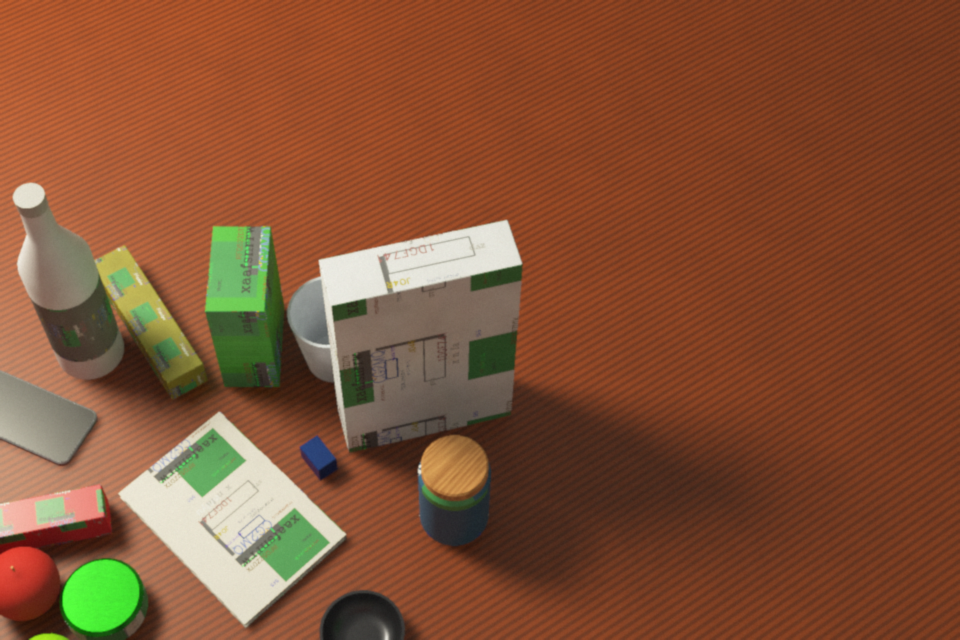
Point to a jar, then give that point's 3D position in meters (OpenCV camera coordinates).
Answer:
(454,490), at (-0.025, 0.170, 1.513)

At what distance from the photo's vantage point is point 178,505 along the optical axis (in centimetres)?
162.4

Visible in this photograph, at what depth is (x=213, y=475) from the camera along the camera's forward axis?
1.64 m

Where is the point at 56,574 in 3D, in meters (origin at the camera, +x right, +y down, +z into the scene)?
(-0.432, 0.260, 1.547)

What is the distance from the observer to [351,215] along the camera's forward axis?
183.8cm

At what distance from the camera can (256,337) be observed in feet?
5.31

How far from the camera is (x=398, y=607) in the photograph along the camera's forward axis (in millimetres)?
1581

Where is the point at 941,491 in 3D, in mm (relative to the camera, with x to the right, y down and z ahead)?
(506, 188, 1663)

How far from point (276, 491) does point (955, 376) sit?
30.75 inches

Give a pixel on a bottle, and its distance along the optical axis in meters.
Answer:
(66, 290), 1.560 meters

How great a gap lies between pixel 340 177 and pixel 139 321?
12.55 inches

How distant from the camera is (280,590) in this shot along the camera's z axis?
62.07 inches

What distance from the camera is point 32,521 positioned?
1.57 m

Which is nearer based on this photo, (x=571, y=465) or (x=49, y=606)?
(x=49, y=606)

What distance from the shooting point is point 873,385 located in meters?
1.73

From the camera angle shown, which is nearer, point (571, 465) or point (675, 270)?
point (571, 465)

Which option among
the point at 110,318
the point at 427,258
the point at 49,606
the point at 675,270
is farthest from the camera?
the point at 675,270

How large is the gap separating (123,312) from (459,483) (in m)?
0.46

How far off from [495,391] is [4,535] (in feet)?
1.75
